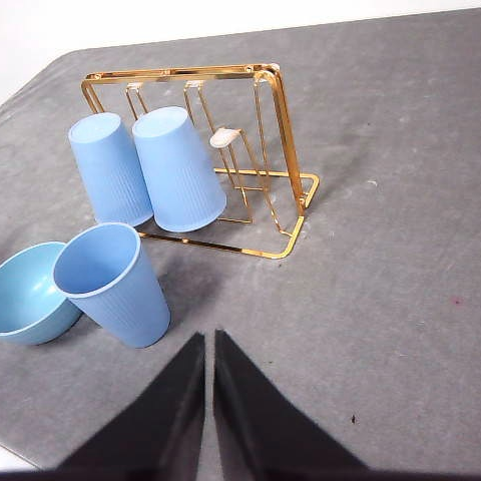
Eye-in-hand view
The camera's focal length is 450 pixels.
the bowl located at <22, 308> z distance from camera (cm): 51
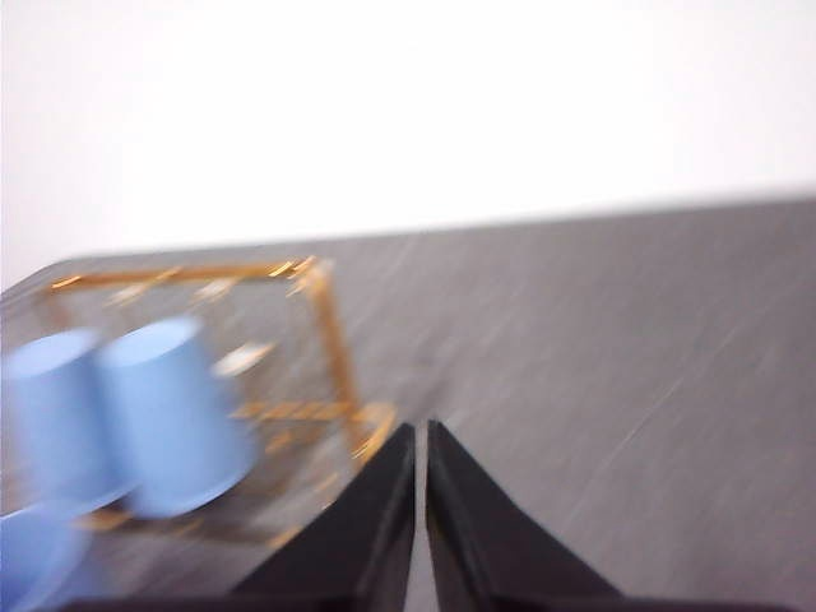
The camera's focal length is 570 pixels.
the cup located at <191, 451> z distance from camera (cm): 38
